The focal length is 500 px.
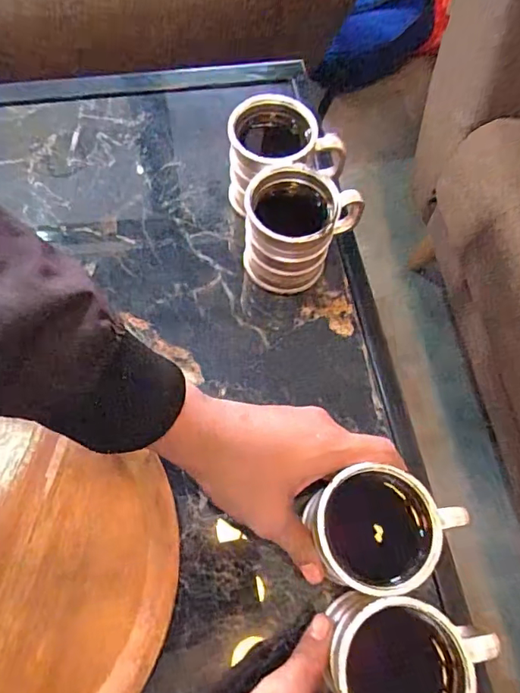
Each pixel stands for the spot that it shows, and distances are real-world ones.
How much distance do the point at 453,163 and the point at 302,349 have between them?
493 mm

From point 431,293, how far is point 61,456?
836mm

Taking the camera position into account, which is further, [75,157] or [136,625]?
[75,157]

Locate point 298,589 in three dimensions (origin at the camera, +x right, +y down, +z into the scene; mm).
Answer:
(28, 176, 361)

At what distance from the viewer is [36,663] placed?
1.077ft

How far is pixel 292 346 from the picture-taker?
437mm

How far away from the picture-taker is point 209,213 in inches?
19.11

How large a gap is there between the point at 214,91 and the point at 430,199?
436 millimetres

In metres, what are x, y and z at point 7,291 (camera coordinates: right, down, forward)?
(-0.104, -0.023, 0.206)

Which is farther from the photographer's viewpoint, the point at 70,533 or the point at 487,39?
the point at 487,39

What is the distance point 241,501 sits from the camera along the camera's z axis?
1.004 ft

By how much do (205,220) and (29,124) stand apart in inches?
8.69

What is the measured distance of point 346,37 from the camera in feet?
4.277

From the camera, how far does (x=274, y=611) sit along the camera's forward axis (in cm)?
35.5

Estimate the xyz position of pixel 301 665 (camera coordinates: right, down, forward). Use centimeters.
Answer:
(2.5, 19.1, 29.7)

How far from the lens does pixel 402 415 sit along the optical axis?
83.3cm

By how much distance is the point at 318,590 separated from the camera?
360 millimetres

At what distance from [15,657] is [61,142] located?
45.4 centimetres

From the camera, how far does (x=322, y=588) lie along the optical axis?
1.182 feet

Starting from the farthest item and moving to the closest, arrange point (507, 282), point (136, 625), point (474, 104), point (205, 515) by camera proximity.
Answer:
point (474, 104), point (507, 282), point (205, 515), point (136, 625)

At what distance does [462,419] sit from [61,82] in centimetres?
81.8

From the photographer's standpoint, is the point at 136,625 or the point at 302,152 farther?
the point at 302,152

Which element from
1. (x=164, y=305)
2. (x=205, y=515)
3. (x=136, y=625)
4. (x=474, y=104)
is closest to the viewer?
(x=136, y=625)
